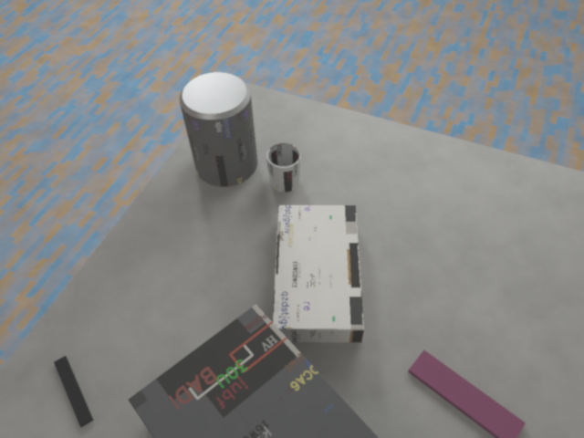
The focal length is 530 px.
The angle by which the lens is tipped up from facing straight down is 38 deg.
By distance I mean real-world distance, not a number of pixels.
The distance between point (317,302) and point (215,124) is 20 cm.
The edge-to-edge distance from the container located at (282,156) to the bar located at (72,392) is 27 cm.
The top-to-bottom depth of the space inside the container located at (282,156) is 4 cm.
